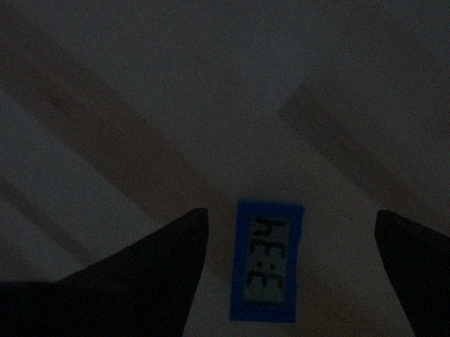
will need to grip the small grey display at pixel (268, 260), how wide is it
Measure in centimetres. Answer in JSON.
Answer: {"estimate_cm": 2.1}
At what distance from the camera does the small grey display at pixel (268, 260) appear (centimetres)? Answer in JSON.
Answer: {"estimate_cm": 16.1}
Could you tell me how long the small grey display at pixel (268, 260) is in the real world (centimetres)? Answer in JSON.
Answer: {"estimate_cm": 4.4}
